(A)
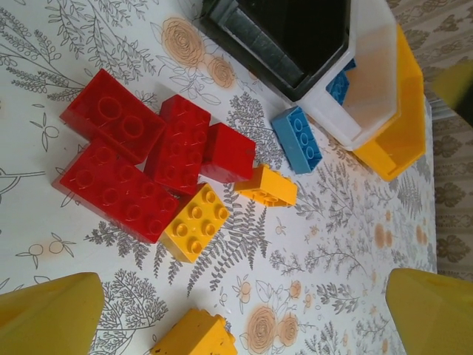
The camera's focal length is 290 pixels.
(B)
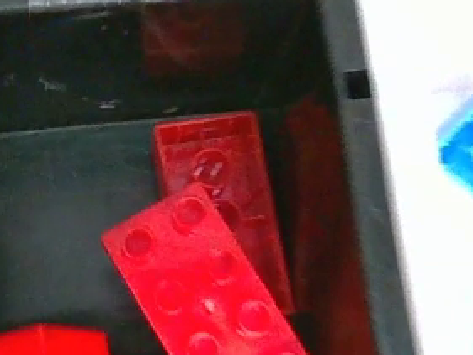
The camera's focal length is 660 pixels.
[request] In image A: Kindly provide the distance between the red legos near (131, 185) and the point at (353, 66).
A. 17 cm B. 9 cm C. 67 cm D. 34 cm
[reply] D.
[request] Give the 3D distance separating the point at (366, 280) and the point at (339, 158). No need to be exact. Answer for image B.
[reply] 3 cm
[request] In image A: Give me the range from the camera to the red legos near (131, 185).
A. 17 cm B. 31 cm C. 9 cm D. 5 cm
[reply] A.
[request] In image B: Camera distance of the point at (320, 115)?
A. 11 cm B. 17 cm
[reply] B.
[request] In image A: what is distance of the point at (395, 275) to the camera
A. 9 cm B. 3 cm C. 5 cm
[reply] A.
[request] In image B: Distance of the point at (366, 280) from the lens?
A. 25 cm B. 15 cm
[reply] B.
